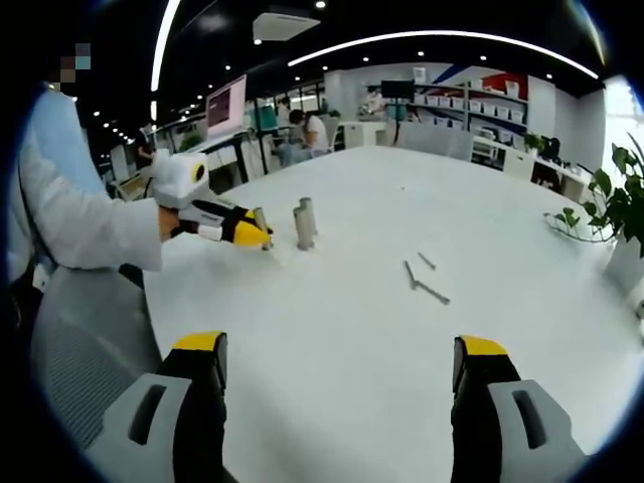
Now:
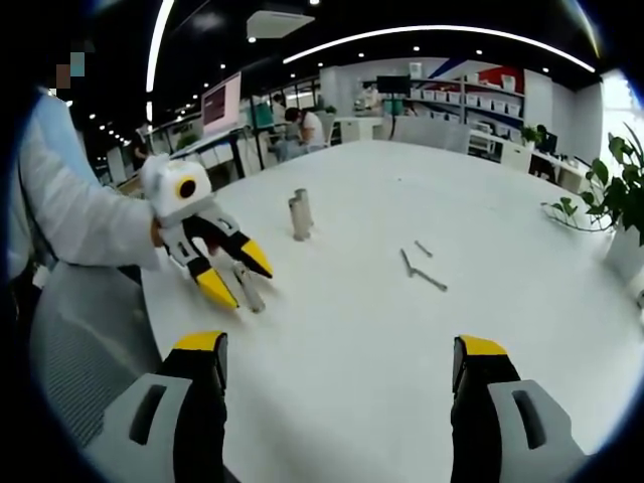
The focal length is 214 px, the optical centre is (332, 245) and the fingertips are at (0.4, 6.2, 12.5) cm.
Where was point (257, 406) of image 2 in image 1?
[256, 406]
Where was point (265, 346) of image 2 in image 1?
[265, 348]
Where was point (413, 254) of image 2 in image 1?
[417, 266]
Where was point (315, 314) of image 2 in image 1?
[317, 323]
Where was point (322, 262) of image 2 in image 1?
[325, 271]
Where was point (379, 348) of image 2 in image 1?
[381, 359]
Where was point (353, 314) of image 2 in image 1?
[355, 325]
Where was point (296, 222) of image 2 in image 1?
[300, 232]
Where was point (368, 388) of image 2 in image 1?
[369, 396]
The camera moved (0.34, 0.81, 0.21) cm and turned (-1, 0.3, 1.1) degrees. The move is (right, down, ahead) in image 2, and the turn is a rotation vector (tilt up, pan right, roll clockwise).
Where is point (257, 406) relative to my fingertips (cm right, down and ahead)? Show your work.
Match in image 1: (256, 406)
Lens distortion: too large to triangulate
Depth by eye ≈ 13.3 cm
Right of the camera ≈ -6.3 cm
Down from the camera ≈ 13.5 cm
Offset = (right, down, depth) − fingertips = (-6.3, 13.5, 13.3) − (0.4, 6.2, 12.5) = (-6.7, 7.3, 0.8) cm
If I closed now, would that point be between the fingertips? no
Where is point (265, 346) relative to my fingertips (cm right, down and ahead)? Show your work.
Match in image 1: (265, 348)
Lens distortion: too large to triangulate
Depth by eye ≈ 18.4 cm
Right of the camera ≈ -6.6 cm
Down from the camera ≈ 9.9 cm
Offset = (right, down, depth) − fingertips = (-6.6, 9.9, 18.4) − (0.4, 6.2, 12.5) = (-7.0, 3.7, 5.9) cm
If I closed now, would that point be between the fingertips? no
